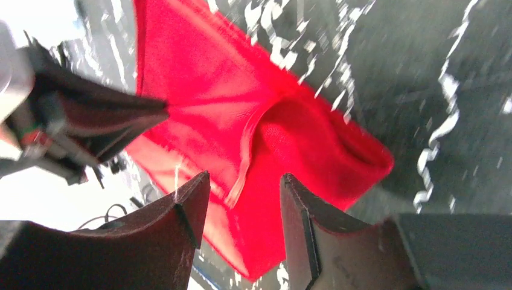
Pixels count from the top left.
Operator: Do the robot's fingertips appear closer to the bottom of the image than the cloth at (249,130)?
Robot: yes
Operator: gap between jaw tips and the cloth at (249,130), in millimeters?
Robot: 53
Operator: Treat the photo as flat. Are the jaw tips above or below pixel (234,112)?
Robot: below
